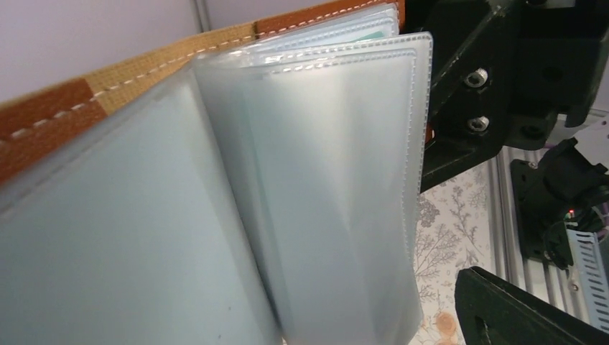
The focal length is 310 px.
<question>how far behind the spot at pixel x=428, y=19, depth-wise, is the spot at pixel x=62, y=48?
[A] 75.4 cm [B] 36.8 cm [C] 17.9 cm [D] 8.7 cm</question>
<answer>B</answer>
<question>From where this photo was taken, how far away is the spot at pixel x=214, y=65?
[A] 3.4 cm [B] 6.2 cm</question>
<answer>B</answer>
<question>camera to the spot at pixel x=361, y=155 longer than camera to the spot at pixel x=581, y=83?
[A] No [B] Yes</question>
<answer>A</answer>
